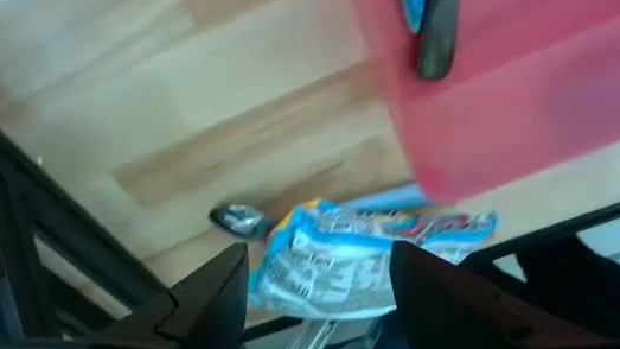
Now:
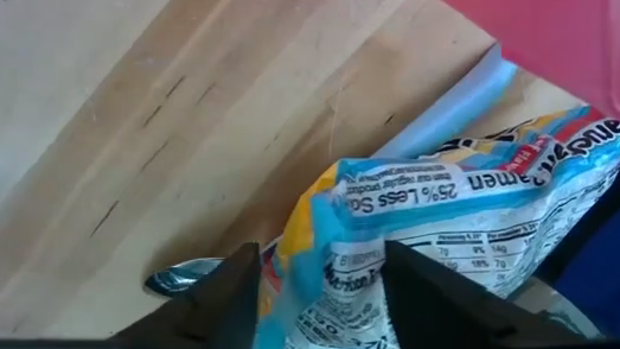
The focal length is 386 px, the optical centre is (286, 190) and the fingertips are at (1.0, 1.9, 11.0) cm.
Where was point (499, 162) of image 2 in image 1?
[404, 227]
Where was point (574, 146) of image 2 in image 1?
[442, 225]
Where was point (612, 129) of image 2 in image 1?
[461, 226]
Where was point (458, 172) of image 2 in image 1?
[379, 226]
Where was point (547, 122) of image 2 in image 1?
[438, 217]
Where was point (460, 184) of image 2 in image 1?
[377, 231]
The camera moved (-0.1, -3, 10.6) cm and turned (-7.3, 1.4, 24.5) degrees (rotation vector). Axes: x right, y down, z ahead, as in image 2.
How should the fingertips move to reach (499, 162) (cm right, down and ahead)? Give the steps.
Match in image 1: (404, 227)
Lens distortion: small
With the camera's turn undone = (404, 227) rotated by (7.3, -1.4, -24.5) degrees = (389, 129)
Shift in x = 389 - 499 = -110 px
Pixels from centre = 389 - 286 = 103 px
Depth = (focal length × move right - pixels from centre × move ahead) / shift = (386 × (-0.1) - 103 × 10.6) / (-110) = (-38.6 - 1091.8) / (-110) = -1130.4 / (-110) = 10.3 cm
Right of the camera = (x - centre x) × depth / focal length = (499 - 286) × 10.3 / 386 = 5.7 cm
Down from the camera = (y - centre y) × depth / focal length = (162 - 190) × 10.3 / 386 = -0.7 cm
From the fingertips = (right, down, depth) - fingertips = (5.7, -0.7, 10.3) - (1.0, 1.9, 11.0) = (4.7, -2.6, -0.7) cm
If I closed now, would that point be between the fingertips? no
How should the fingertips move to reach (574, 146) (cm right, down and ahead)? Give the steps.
Match in image 1: (442, 225)
Lens distortion: small
With the camera's turn undone = (442, 225) rotated by (7.3, -1.4, -24.5) degrees = (423, 111)
Shift in x = 423 - 574 = -151 px
Pixels from centre = 423 - 286 = 137 px
Depth = (focal length × move right - pixels from centre × move ahead) / shift = (386 × (-0.1) - 137 × 10.6) / (-151) = (-38.6 - 1452.2) / (-151) = -1490.8 / (-151) = 9.9 cm
Right of the camera = (x - centre x) × depth / focal length = (574 - 286) × 9.9 / 386 = 7.4 cm
Down from the camera = (y - centre y) × depth / focal length = (146 - 190) × 9.9 / 386 = -1.1 cm
From the fingertips = (right, down, depth) - fingertips = (7.4, -1.1, 9.9) - (1.0, 1.9, 11.0) = (6.4, -3.0, -1.1) cm
If I closed now, would that point be between the fingertips? no
